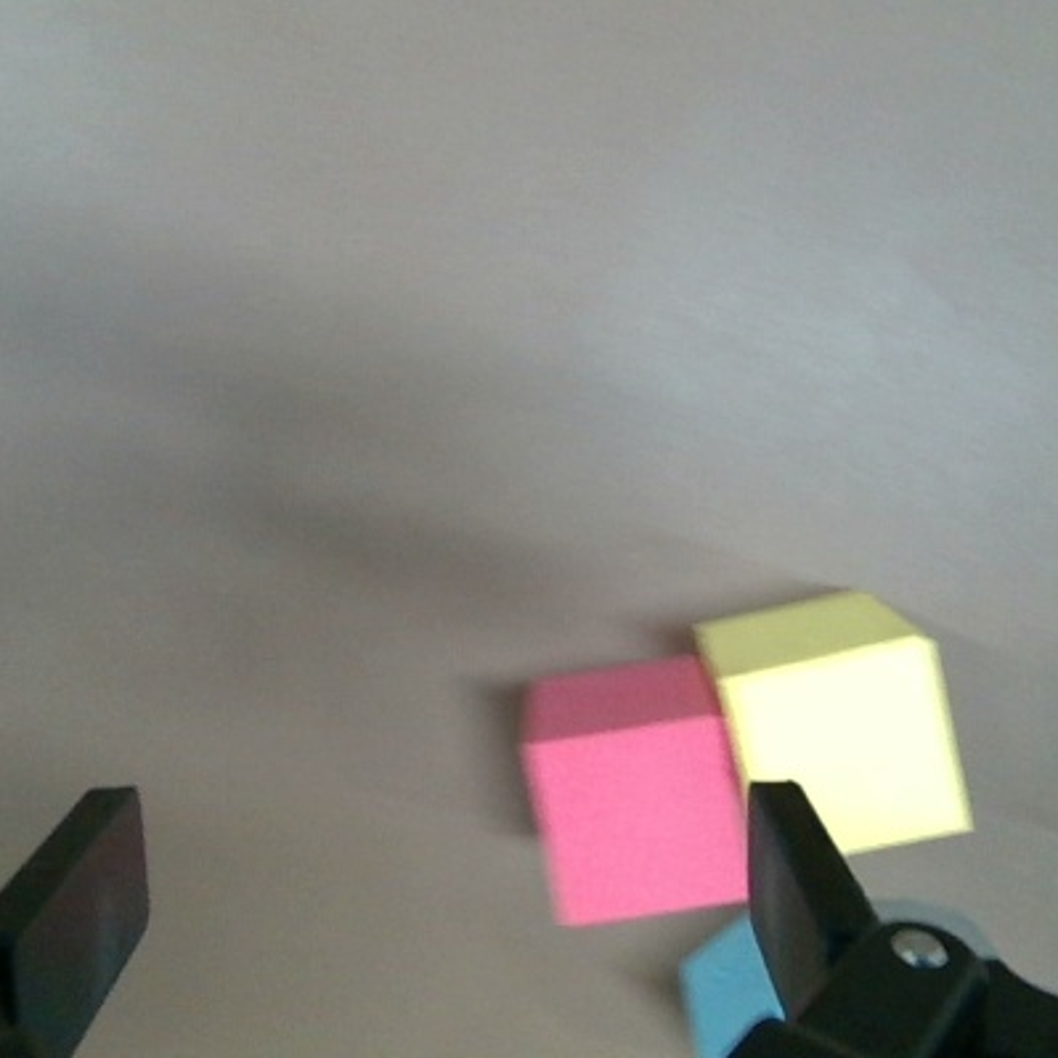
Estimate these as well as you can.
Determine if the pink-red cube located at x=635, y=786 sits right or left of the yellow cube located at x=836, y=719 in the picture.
Left.
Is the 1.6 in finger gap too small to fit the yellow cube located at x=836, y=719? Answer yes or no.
Yes.
